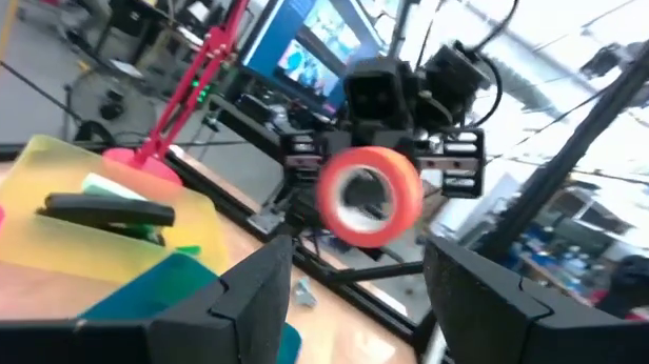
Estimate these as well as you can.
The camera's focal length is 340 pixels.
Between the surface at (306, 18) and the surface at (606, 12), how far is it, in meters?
3.909

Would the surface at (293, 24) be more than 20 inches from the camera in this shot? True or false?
True.

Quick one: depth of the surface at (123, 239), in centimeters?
37.1

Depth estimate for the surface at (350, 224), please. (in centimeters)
21.5

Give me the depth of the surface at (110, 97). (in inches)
91.7

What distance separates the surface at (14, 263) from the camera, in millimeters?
339

